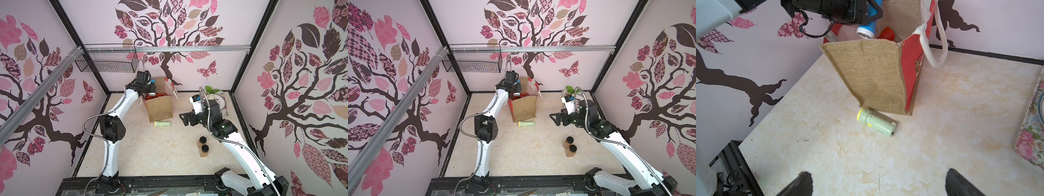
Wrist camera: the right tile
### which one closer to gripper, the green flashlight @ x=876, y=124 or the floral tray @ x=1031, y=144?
green flashlight

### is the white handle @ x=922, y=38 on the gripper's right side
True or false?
True

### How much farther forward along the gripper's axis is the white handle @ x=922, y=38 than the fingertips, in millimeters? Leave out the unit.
205

